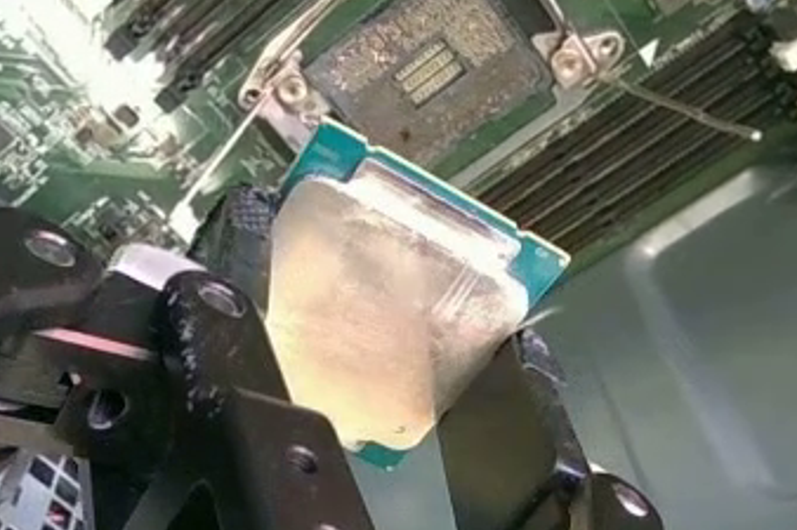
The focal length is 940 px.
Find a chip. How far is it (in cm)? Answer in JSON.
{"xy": [442, 62], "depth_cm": 28.3}
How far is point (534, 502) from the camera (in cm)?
12.6
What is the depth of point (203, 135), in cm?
30.0
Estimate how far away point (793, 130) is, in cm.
29.2
